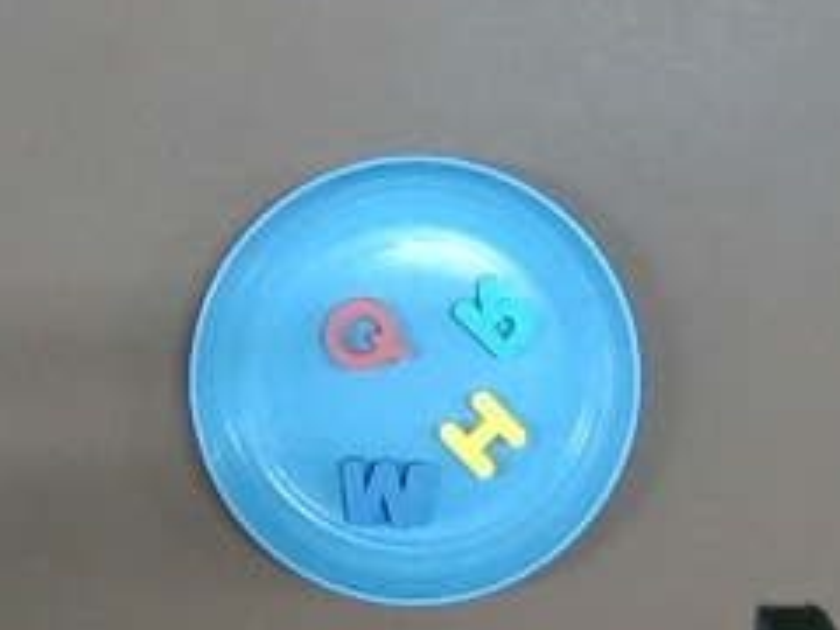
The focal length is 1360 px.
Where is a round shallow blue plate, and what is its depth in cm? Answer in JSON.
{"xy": [414, 341], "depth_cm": 61.3}
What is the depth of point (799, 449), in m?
0.618
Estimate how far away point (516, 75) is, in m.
0.619
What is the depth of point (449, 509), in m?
0.611
